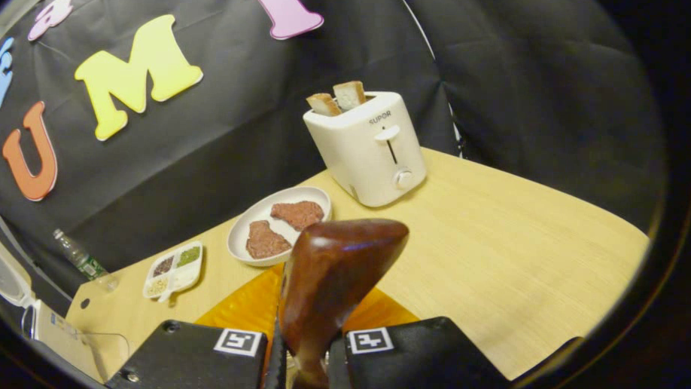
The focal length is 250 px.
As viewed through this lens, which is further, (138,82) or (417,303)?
(138,82)

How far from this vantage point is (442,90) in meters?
0.78

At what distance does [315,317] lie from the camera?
68 millimetres

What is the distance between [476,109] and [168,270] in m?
1.02

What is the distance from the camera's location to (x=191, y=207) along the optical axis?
0.56 metres

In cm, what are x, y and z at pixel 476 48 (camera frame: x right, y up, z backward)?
(45.1, 49.3, -55.1)

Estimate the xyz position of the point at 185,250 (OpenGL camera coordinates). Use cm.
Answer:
(-33.7, -15.0, -43.0)

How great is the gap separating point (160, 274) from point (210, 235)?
0.16 metres

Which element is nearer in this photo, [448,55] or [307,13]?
[307,13]

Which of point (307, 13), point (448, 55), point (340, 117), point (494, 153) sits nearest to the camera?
point (340, 117)

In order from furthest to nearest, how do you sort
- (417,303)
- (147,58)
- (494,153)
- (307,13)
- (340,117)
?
1. (494,153)
2. (307,13)
3. (147,58)
4. (340,117)
5. (417,303)

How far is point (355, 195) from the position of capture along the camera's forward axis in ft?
1.30

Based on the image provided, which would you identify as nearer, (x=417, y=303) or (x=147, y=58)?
(x=417, y=303)

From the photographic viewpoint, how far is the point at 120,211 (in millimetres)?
463

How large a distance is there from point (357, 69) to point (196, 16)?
524 millimetres

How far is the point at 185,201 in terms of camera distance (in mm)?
549

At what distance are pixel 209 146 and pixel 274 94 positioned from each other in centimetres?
23.1

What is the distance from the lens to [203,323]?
79 mm

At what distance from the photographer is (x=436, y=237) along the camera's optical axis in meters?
0.29

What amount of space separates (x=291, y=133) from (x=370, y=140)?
0.37 metres

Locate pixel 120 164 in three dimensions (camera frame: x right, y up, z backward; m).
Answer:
(-0.600, 0.073, -0.436)

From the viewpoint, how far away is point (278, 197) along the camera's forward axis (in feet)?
1.61

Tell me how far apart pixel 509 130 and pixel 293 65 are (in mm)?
721
